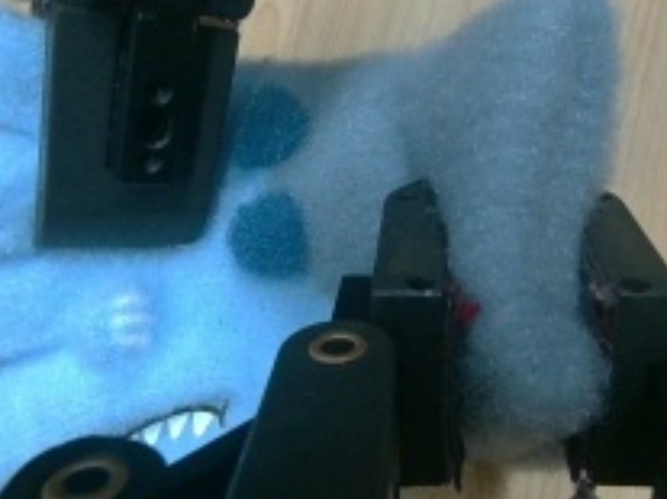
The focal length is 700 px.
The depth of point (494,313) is 7.7 centimetres.
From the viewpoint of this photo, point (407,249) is 7.9 centimetres away.
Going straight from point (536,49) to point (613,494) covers 16.1 centimetres.
